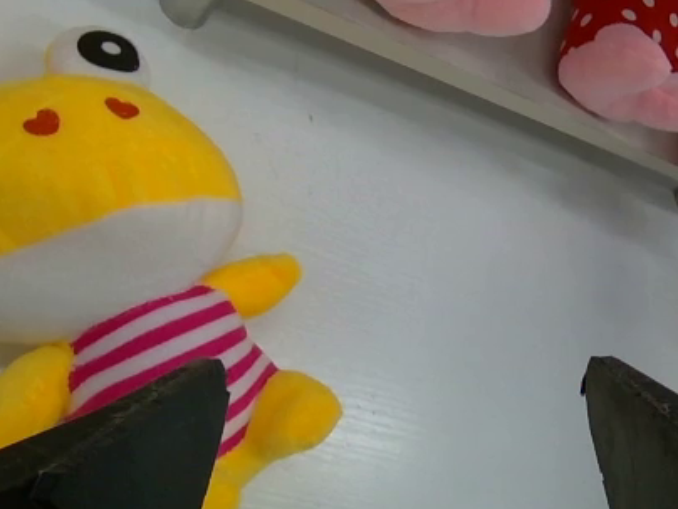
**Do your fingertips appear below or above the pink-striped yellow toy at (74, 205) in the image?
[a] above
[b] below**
b

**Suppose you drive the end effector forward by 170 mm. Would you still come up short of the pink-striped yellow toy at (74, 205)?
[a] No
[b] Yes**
a

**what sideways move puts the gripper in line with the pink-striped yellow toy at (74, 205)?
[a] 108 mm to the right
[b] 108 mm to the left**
b

